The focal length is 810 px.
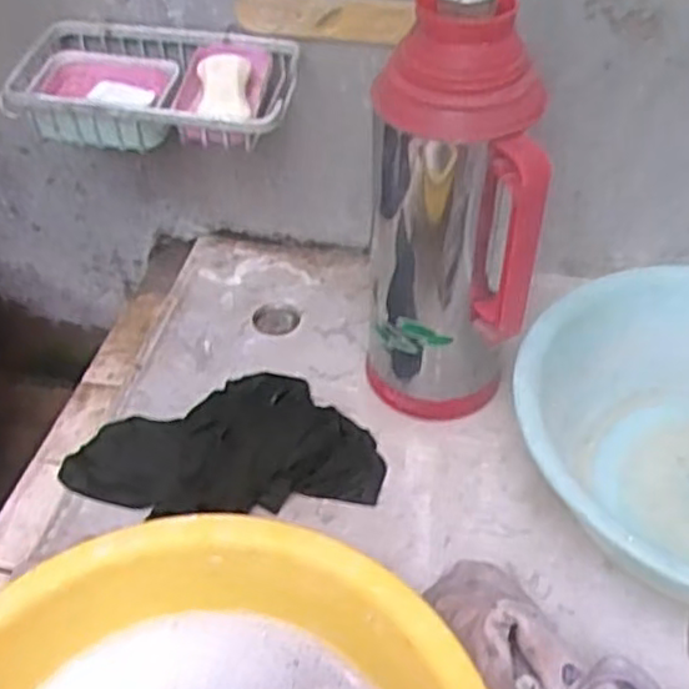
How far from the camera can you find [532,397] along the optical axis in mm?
620

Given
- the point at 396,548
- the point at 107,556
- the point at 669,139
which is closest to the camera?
the point at 107,556

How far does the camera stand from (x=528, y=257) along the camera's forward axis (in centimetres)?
58.1

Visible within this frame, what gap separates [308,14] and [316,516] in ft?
1.452

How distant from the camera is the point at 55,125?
73.2 cm

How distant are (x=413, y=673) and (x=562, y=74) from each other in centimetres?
51.8

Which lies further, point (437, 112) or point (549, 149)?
point (549, 149)

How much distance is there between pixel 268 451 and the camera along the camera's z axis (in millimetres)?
677

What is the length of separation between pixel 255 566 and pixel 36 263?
0.675 metres

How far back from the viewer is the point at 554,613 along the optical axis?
0.619 meters

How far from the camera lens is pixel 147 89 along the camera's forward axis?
29.47 inches

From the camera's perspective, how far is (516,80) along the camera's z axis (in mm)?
546

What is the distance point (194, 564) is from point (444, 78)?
365 mm

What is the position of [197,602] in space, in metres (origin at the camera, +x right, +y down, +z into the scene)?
(-0.099, 0.175, 0.552)

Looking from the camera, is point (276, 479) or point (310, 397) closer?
point (276, 479)

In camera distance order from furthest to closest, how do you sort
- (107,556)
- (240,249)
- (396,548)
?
(240,249) > (396,548) > (107,556)

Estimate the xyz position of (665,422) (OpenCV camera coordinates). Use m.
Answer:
(0.289, 0.070, 0.731)

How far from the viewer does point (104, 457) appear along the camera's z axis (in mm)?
710

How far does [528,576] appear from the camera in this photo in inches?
25.02

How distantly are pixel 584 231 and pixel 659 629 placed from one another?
1.321ft

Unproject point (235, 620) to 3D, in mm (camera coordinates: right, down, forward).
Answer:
(-75, 190, 561)

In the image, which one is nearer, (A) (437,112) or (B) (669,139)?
(A) (437,112)

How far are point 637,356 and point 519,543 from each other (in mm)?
216
